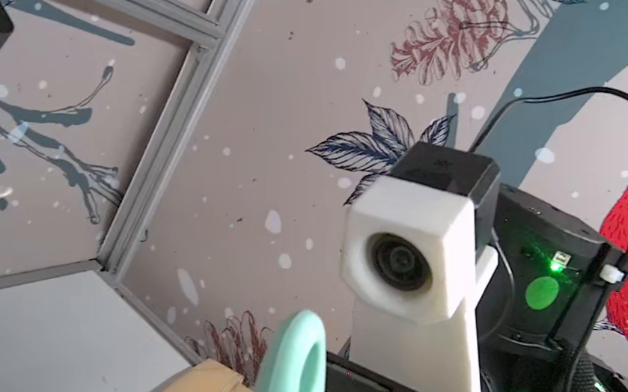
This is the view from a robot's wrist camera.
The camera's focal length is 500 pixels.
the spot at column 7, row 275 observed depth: 782 millimeters
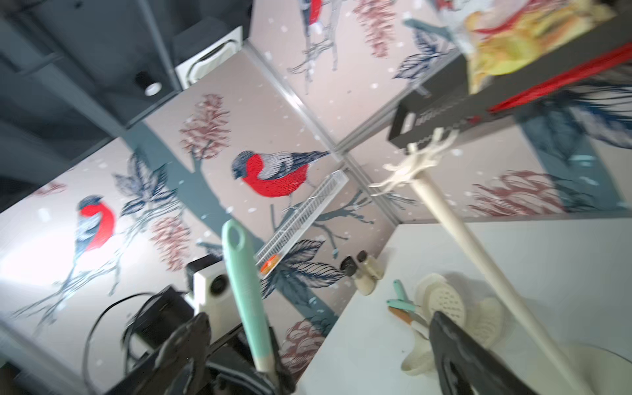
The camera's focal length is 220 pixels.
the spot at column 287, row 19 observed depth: 696 millimeters
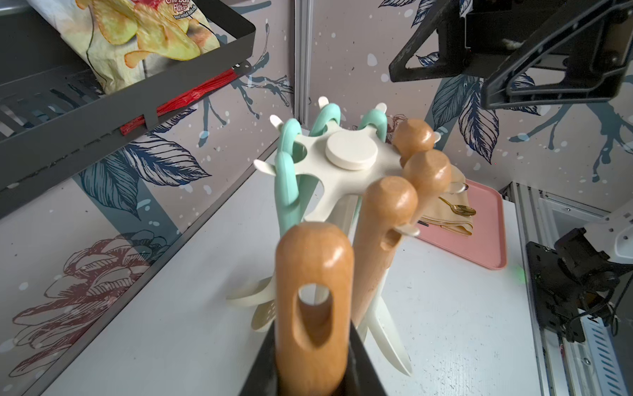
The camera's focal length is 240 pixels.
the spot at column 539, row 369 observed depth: 433 millimeters
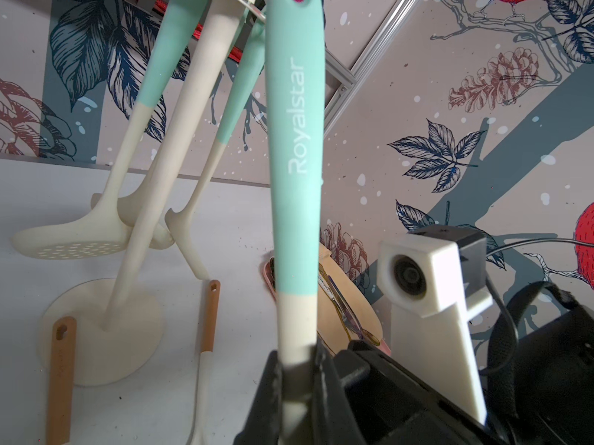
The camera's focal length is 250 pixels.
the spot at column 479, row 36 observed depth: 584 millimeters
